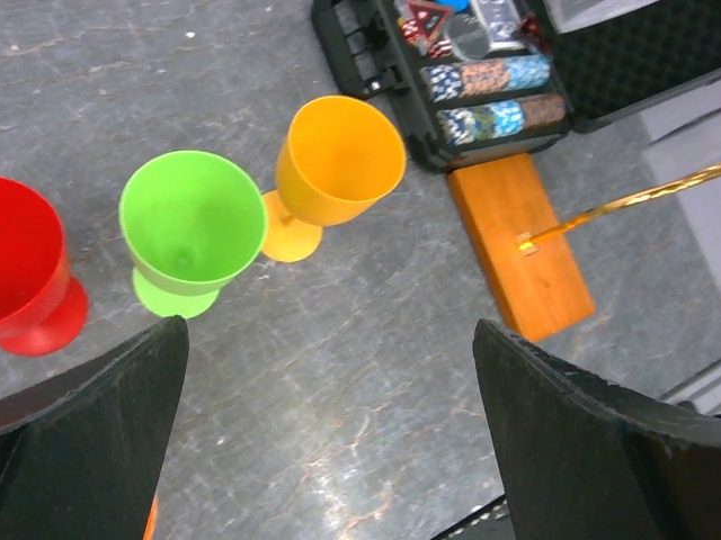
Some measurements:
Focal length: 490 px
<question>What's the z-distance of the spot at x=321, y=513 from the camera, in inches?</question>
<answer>Approximately 16.8in.</answer>
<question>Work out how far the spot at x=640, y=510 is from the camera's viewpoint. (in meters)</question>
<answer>Approximately 0.070m.</answer>
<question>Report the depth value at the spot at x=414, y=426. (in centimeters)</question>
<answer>Approximately 48.3cm.</answer>
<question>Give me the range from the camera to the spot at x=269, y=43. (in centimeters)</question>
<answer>Approximately 52.4cm.</answer>
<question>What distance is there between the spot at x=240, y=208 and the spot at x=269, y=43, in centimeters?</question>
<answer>Approximately 29.0cm.</answer>
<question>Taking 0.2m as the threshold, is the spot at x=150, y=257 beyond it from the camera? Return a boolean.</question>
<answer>True</answer>
